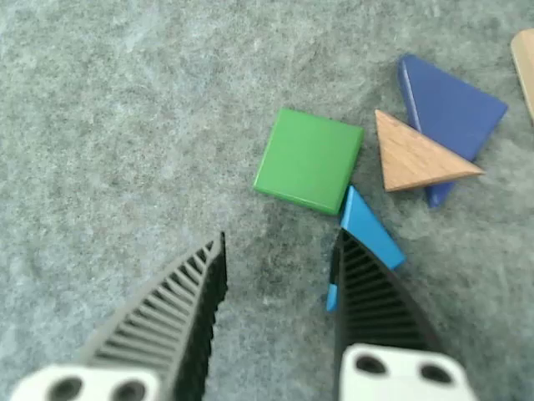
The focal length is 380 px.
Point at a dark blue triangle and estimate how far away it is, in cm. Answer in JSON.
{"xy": [450, 109], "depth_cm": 13.6}
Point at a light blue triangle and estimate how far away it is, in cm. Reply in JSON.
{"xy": [371, 234], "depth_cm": 12.8}
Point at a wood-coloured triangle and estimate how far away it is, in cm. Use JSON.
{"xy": [413, 154], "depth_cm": 12.7}
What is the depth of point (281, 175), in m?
0.136
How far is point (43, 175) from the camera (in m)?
0.154
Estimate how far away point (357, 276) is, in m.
0.099
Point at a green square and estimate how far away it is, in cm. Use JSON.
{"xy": [309, 159], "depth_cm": 13.6}
